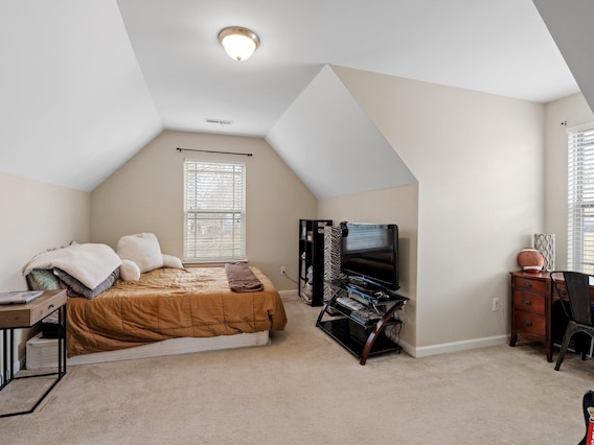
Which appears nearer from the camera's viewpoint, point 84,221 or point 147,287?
point 147,287

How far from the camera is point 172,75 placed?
273 cm

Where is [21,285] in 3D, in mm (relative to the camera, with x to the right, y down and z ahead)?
(-2282, 523, 2482)

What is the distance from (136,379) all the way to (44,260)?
1289 millimetres

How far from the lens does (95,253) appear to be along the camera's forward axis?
121 inches

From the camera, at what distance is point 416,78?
2777mm

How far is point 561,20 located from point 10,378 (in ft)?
13.2

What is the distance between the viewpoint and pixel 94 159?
10.9ft

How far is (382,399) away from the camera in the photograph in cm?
216

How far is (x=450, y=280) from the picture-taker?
3.02 metres

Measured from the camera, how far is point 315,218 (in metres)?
5.21

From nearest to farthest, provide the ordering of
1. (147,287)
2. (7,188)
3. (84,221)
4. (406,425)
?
(406,425), (7,188), (147,287), (84,221)

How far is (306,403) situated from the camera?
210cm

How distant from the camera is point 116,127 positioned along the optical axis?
3096 mm

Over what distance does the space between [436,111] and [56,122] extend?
3.18 metres

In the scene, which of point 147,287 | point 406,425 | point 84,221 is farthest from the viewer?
point 84,221

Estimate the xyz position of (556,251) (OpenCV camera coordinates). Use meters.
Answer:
(2.74, 0.30, 3.29)

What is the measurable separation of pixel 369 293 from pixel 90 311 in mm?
2509

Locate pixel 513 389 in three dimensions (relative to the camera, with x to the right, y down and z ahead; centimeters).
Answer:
(164, 126, 235)

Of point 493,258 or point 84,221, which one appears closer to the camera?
point 493,258

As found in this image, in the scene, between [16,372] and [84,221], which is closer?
[16,372]

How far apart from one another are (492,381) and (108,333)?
3216 millimetres

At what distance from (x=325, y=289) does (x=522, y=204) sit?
7.90ft
